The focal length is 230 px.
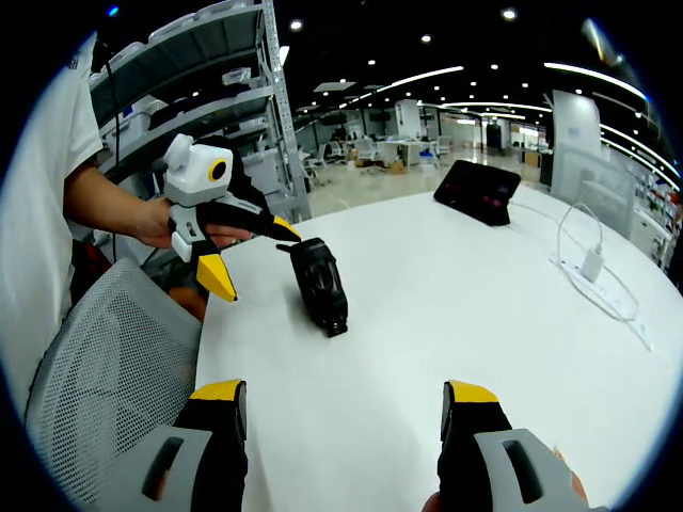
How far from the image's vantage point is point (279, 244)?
18.06 inches

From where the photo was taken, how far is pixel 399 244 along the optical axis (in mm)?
373

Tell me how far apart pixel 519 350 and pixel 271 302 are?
1.014 ft

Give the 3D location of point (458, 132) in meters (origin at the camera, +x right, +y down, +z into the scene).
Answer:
(2.961, -3.618, 4.581)

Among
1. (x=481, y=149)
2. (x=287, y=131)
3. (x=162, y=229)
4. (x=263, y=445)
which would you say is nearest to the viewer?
(x=263, y=445)

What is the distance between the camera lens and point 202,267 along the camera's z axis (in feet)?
0.522

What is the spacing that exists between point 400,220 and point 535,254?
28.5cm

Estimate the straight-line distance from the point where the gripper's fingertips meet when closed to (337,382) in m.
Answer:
0.075

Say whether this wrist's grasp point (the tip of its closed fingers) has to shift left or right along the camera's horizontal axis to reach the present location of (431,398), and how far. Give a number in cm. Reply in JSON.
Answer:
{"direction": "right", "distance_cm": 6.9}

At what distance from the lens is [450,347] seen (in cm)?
19.7

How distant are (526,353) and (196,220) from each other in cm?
36.6

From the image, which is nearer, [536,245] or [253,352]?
[253,352]

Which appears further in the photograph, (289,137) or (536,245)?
(289,137)

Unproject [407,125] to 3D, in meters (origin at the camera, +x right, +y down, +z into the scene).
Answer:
(1.569, -3.705, 4.747)

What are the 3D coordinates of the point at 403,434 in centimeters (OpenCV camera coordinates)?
(4.5, 12.8, 13.8)

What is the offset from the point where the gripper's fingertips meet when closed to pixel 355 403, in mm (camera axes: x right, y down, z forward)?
(5, 51, 42)

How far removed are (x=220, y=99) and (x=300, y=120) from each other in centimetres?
542.6

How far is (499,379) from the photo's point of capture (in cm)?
15.4

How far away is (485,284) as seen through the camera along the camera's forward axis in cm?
26.0

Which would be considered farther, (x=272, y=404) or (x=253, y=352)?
(x=253, y=352)

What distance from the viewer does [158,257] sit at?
0.846m

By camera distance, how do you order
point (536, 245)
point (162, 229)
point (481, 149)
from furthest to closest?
point (481, 149), point (536, 245), point (162, 229)

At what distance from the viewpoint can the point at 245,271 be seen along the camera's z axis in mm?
384

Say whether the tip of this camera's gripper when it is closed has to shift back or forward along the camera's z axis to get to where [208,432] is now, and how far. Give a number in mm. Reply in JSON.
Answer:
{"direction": "back", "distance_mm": 74}

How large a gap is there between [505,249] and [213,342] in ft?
1.541

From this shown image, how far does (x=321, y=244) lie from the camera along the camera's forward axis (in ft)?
0.847

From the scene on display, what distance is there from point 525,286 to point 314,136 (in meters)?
6.082
